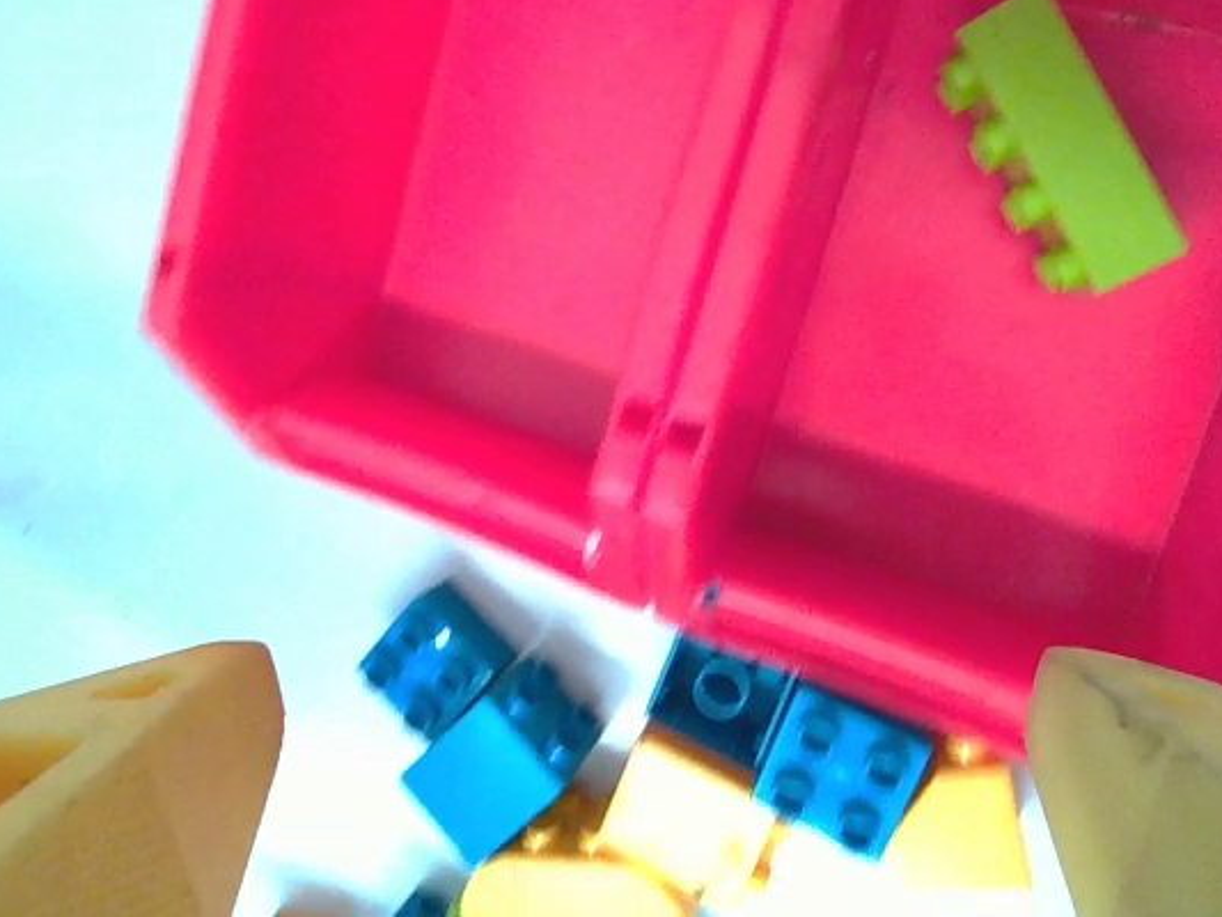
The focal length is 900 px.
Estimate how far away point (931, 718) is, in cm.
20.2
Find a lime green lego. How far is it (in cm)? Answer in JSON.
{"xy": [1051, 131], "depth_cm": 18.8}
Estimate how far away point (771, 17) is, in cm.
15.9
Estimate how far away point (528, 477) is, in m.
0.228
